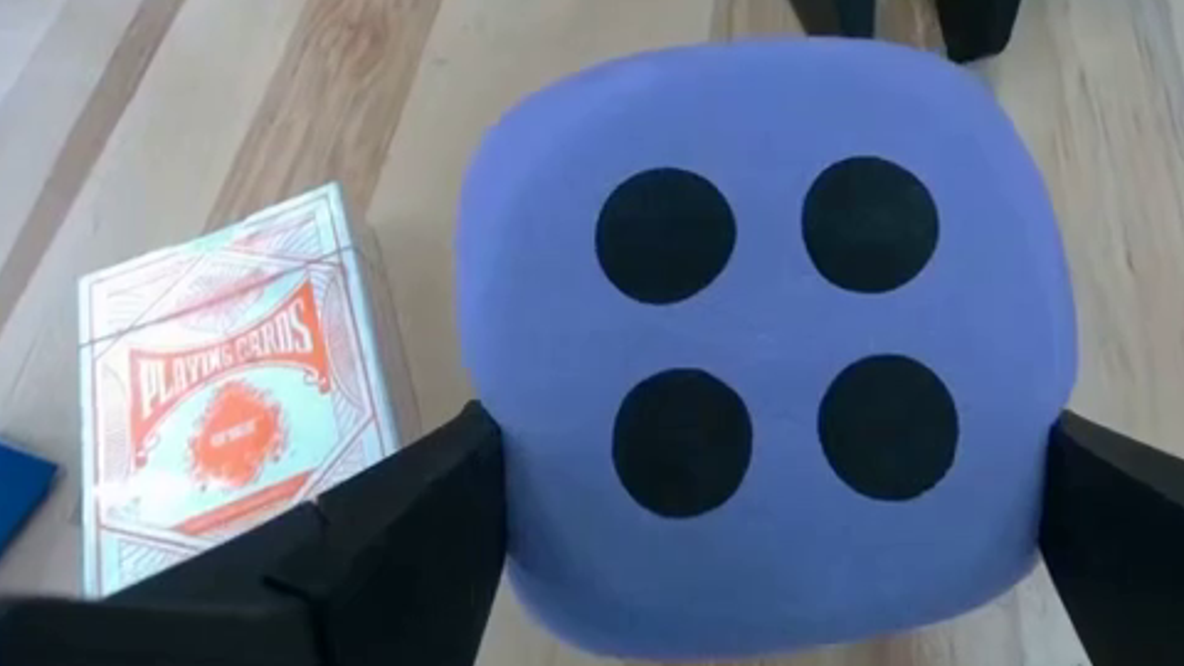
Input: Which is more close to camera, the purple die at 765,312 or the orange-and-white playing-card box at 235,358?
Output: purple die
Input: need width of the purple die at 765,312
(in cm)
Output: 7.4
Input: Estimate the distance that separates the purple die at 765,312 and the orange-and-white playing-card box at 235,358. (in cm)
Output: 14.1
